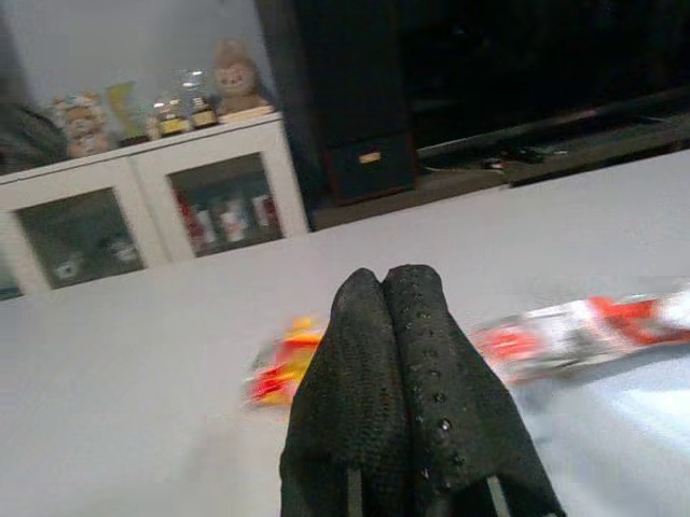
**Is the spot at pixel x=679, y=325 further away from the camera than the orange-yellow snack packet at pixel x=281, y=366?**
no

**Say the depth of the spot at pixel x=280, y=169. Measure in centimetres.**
108.6 cm

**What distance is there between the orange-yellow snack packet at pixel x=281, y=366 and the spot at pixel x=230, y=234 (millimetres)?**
915 mm

